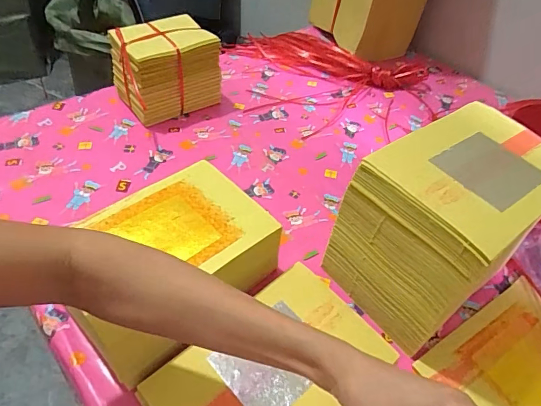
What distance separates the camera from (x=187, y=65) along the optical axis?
2.368ft

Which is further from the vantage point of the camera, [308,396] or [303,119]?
[303,119]

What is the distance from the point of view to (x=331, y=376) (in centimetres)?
29.9

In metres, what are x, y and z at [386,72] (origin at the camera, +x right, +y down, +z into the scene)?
(0.250, -0.280, 0.883)

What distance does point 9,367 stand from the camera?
116.5cm

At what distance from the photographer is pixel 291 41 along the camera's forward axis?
95.8 cm

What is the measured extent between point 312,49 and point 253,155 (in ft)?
1.19

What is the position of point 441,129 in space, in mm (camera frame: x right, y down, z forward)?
(203, -88, 490)

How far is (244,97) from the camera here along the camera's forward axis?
0.84 meters

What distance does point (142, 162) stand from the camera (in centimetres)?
68.4

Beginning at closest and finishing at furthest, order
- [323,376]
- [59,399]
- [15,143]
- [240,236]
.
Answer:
[323,376], [240,236], [15,143], [59,399]

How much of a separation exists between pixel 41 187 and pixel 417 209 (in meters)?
0.54

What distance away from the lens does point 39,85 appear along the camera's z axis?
2086 mm

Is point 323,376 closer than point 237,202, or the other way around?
point 323,376

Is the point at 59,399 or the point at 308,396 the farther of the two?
the point at 59,399

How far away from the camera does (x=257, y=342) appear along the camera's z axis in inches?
12.44

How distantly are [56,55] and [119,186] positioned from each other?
180.6cm

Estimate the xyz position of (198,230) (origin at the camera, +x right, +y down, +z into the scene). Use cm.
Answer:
(-8.3, 3.1, 48.6)

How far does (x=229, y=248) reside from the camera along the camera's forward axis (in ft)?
1.55

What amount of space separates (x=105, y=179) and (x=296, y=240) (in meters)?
0.31

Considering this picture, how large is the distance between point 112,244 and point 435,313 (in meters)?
0.33

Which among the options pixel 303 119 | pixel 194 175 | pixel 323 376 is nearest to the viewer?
pixel 323 376

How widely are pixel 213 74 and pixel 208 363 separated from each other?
0.51 metres
